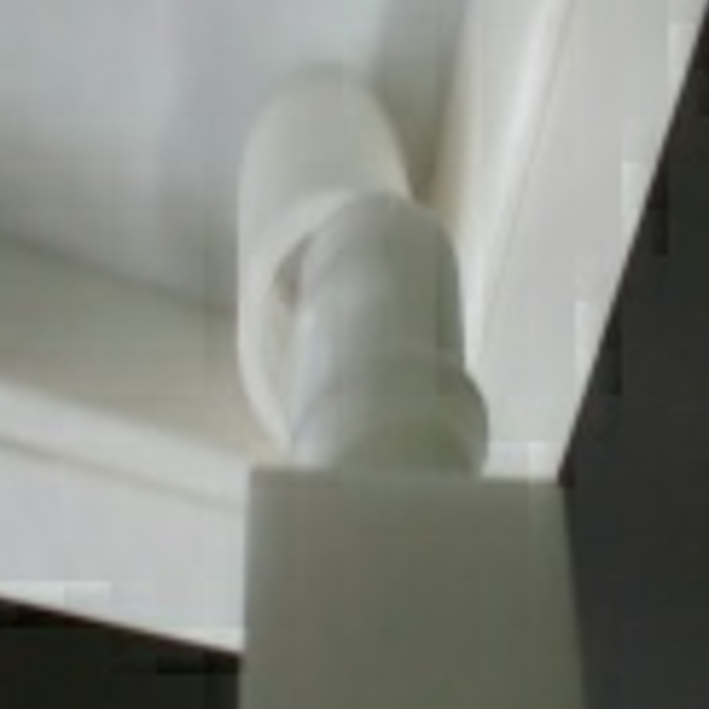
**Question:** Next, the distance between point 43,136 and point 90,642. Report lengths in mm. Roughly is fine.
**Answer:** ~75 mm

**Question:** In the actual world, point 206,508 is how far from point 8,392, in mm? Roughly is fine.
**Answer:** ~36 mm

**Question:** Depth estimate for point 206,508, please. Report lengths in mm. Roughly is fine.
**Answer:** ~170 mm

